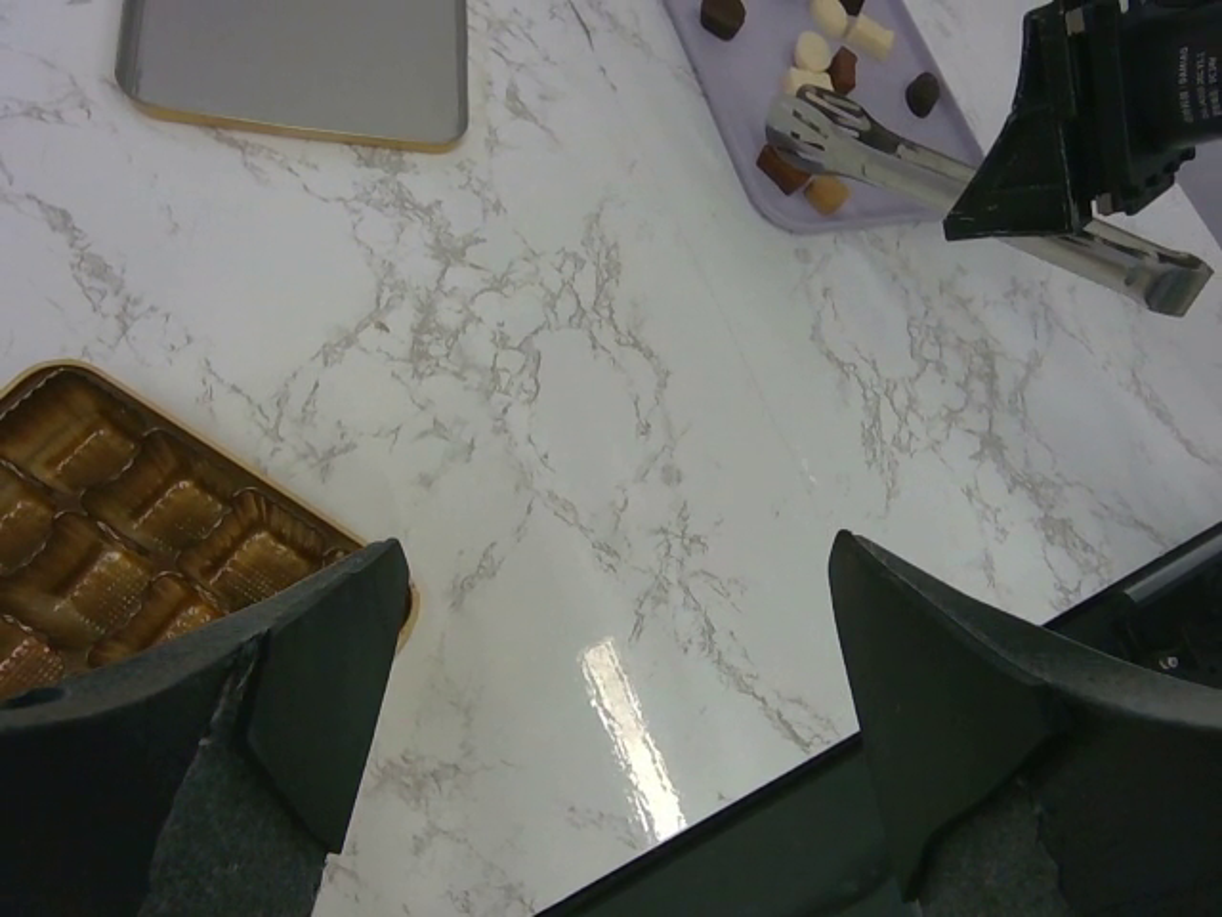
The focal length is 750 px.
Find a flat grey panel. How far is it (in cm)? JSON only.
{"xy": [296, 67], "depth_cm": 43.6}
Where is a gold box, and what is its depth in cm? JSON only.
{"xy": [134, 516], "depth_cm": 32.2}
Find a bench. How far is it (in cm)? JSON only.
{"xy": [611, 478], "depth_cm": 41.0}
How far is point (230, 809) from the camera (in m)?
0.083
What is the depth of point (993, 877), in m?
0.084
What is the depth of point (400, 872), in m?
0.320
